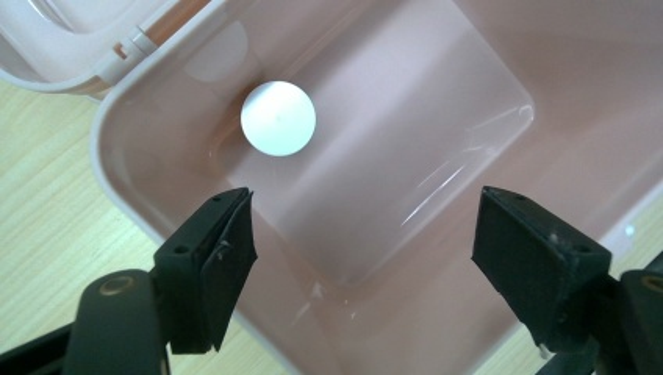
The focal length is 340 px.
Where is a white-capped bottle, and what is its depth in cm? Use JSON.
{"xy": [279, 119], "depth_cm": 18.0}
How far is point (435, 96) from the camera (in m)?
0.242
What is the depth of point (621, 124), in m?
0.174
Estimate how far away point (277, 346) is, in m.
0.122
